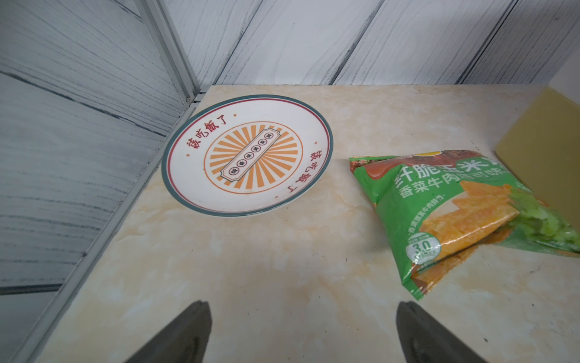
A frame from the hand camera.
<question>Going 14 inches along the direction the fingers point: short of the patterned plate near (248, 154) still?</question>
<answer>Nope</answer>
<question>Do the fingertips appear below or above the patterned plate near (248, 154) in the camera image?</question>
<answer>Below</answer>
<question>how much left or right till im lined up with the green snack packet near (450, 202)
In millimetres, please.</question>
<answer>113 millimetres to the right</answer>
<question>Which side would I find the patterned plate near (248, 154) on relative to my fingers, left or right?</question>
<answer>Left</answer>
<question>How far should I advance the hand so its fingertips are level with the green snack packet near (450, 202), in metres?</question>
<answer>Around 0.067 metres</answer>
